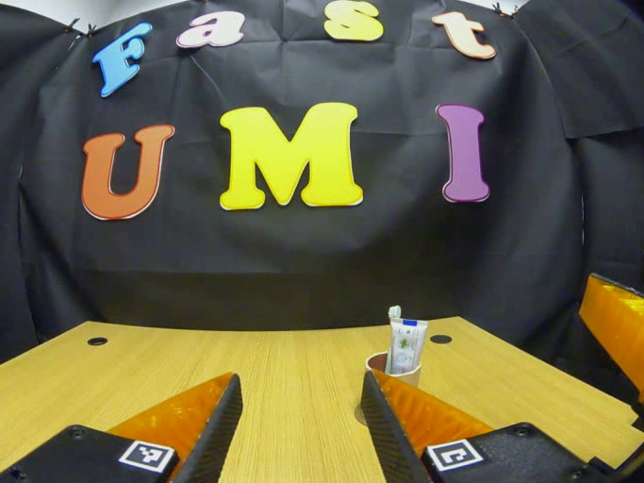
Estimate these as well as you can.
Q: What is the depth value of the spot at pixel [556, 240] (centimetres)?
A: 62.8
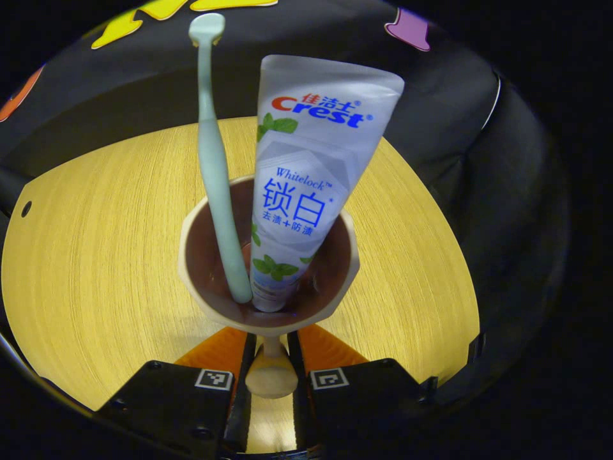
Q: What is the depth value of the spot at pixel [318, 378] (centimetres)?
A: 6.5
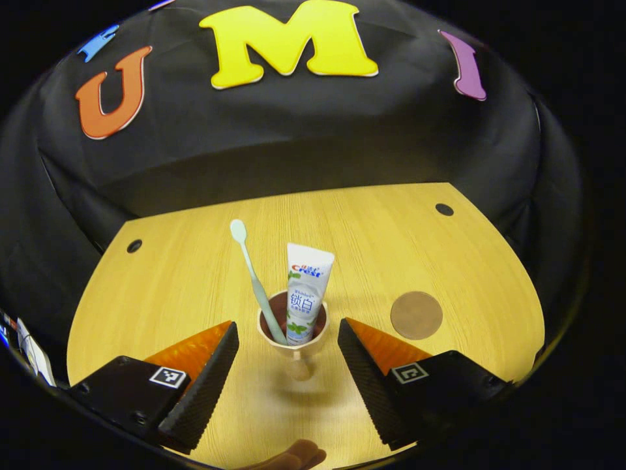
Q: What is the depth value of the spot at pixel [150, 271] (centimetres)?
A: 32.2
